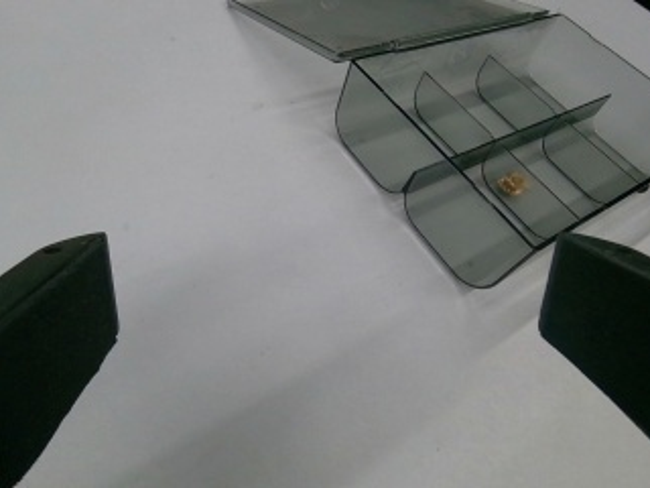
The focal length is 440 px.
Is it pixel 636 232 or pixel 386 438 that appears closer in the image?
pixel 386 438

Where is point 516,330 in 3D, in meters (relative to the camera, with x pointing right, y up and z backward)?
(0.087, -0.040, -0.207)

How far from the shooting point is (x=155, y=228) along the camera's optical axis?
0.19 m

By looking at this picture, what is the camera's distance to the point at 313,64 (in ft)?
0.93

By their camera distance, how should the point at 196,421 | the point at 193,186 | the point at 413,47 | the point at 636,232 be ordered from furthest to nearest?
the point at 636,232 > the point at 413,47 > the point at 193,186 > the point at 196,421

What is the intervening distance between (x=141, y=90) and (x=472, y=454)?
0.766 ft

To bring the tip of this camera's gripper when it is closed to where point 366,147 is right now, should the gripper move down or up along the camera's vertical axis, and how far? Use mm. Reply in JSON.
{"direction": "up", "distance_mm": 52}

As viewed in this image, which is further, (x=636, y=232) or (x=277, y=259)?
(x=636, y=232)

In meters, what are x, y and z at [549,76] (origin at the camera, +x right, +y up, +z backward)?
(0.157, 0.118, -0.319)

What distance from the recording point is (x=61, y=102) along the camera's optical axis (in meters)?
0.21

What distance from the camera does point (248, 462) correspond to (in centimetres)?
14.9

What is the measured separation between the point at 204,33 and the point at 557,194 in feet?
0.77

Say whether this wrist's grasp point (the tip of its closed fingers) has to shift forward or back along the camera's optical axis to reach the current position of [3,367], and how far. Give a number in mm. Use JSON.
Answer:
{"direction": "back", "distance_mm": 55}

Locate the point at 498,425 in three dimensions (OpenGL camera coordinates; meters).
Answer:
(0.069, -0.073, -0.180)

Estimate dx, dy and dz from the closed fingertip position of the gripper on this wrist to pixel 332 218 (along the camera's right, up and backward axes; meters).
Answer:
(0.000, 0.014, -0.104)

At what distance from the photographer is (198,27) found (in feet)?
0.90

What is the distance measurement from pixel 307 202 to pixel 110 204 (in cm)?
9.1

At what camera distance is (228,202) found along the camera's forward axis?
206 millimetres

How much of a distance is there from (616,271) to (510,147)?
0.20m

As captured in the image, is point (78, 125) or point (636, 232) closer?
point (78, 125)

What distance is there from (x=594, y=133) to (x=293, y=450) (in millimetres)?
285

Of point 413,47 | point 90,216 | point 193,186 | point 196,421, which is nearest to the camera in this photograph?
point 196,421

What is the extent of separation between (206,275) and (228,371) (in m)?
0.04

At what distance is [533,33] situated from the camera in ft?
0.98

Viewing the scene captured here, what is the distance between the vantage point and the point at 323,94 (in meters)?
0.27

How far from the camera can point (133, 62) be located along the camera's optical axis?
0.798 feet

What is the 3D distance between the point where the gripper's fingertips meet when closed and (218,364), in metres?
0.08
